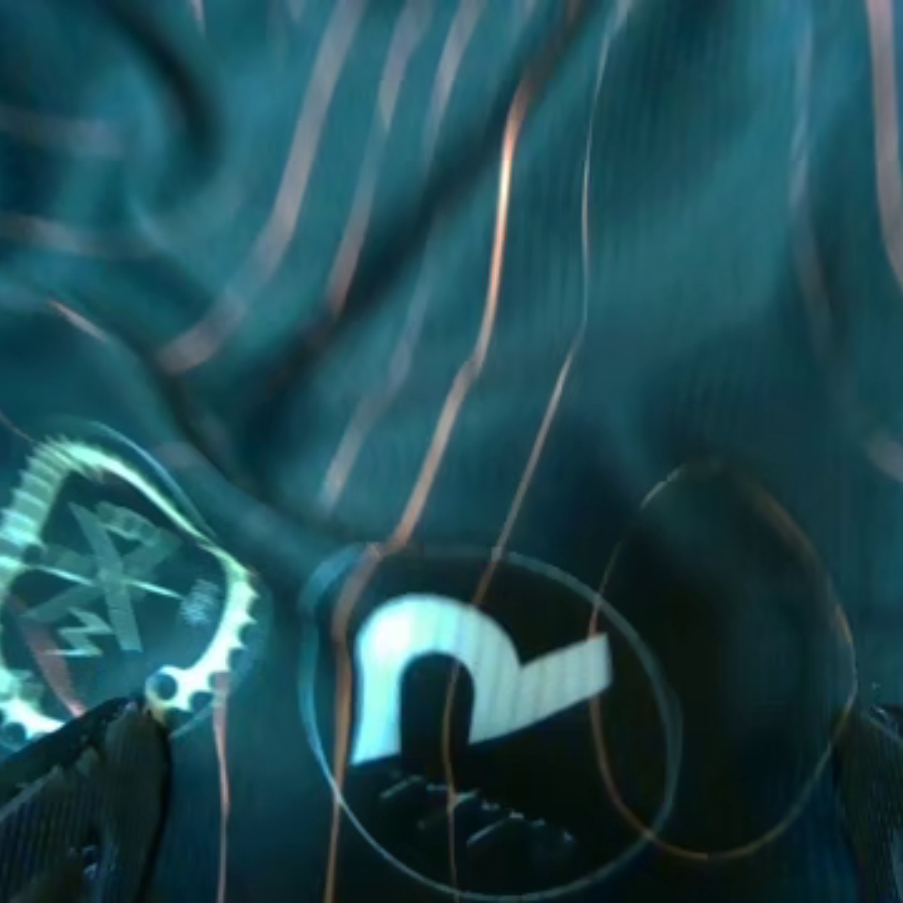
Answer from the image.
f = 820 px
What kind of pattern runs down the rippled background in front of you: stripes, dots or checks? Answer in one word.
Stripes
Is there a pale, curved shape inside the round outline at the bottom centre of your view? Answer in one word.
Yes
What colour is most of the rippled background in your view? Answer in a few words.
Dark teal
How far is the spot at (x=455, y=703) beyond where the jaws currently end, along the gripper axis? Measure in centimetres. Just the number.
1.4
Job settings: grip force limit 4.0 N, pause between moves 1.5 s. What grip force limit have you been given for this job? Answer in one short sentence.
The grip force limit is 4.0 N.
